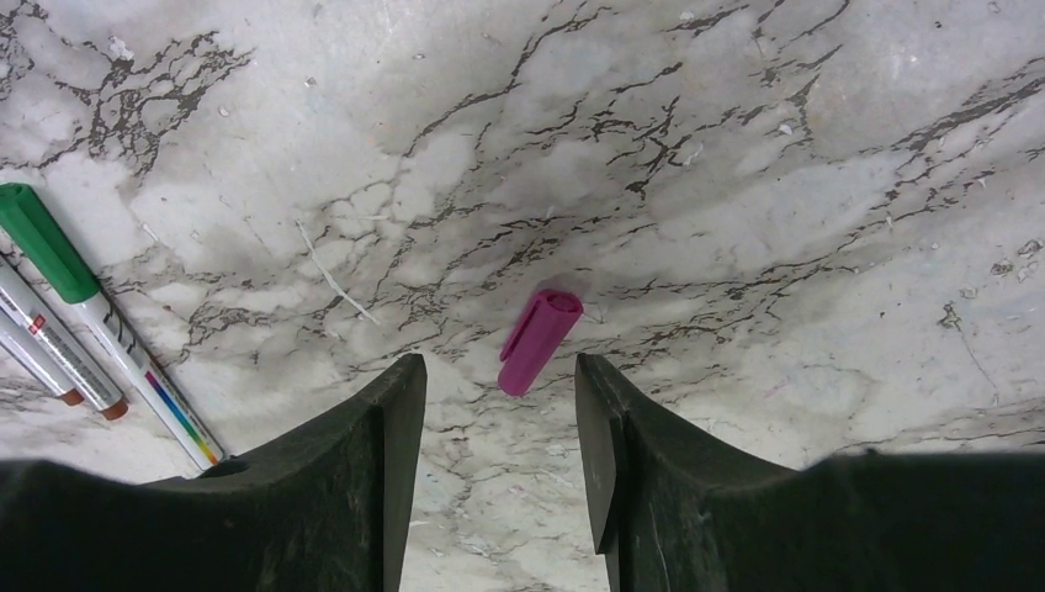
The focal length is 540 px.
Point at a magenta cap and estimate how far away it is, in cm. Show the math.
Location: (553, 311)
Edges: (515, 326), (552, 352)
Size in pixels = √((552 - 515)² + (352 - 326)²) = 45 px
Physical size ≈ 1.4 cm
Depth = focal length · physical size / size in pixels = 540 · 1.4 / 45 = 16.8 cm
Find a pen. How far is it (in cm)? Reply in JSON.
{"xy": [27, 221], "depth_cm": 17.2}
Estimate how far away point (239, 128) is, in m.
0.149
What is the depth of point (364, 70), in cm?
13.4
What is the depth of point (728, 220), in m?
0.140
